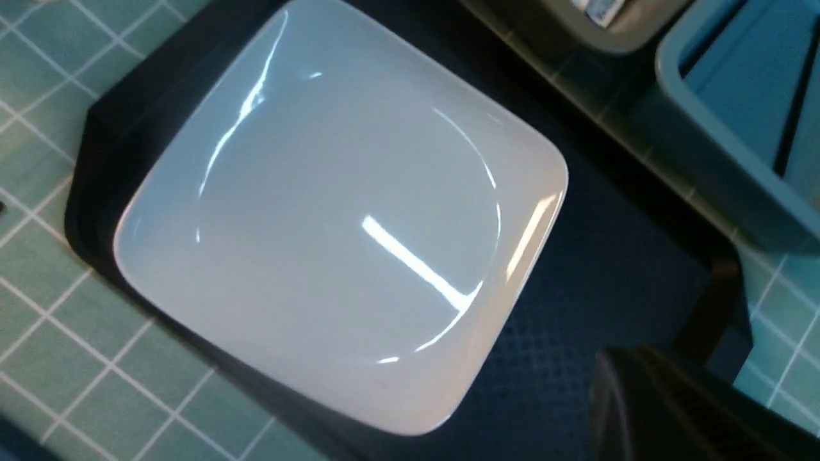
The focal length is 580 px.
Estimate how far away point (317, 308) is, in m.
0.378
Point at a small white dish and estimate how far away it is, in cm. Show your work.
Location: (337, 221)
Edge pixels: (190, 117), (506, 318)
Span in pixels = √((506 − 190)² + (318 − 117)²) = 375 px
Actual span ≈ 24.3 cm
Depth = focal length × actual span / span in pixels = 580 × 24.3 / 375 = 37.6 cm
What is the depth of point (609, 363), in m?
0.097
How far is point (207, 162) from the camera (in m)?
0.376
